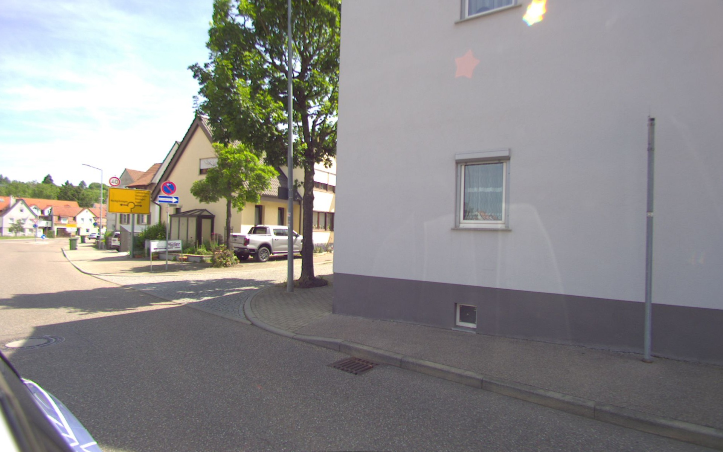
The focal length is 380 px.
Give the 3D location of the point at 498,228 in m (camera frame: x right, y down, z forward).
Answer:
(2.10, 0.05, 5.53)

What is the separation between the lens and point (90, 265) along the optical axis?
16974 millimetres

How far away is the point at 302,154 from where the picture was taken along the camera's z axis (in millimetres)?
10183

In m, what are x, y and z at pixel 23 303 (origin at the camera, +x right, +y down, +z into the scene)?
(-6.46, 1.50, 7.32)

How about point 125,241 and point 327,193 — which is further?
point 125,241

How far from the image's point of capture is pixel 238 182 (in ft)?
59.2

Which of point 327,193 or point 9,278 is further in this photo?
point 327,193

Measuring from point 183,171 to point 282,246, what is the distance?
9.07 metres

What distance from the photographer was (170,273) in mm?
14410

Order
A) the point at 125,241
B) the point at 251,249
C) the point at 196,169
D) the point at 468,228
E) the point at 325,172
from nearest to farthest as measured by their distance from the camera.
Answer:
the point at 468,228, the point at 251,249, the point at 196,169, the point at 325,172, the point at 125,241

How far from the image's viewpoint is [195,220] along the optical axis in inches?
841

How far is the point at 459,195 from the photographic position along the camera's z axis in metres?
5.88

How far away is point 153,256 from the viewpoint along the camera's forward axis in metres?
21.2

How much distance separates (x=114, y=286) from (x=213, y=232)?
1190cm

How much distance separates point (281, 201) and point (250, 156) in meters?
7.43

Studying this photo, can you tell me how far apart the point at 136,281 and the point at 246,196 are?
25.5 feet

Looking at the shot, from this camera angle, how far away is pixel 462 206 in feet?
19.2

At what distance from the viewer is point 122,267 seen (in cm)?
1584

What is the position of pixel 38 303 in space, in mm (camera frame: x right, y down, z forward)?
(-6327, 1515, 7492)

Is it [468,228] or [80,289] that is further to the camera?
[80,289]

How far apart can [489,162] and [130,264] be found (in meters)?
17.0

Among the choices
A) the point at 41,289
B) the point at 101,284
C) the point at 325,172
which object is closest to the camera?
the point at 41,289

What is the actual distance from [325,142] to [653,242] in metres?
8.76
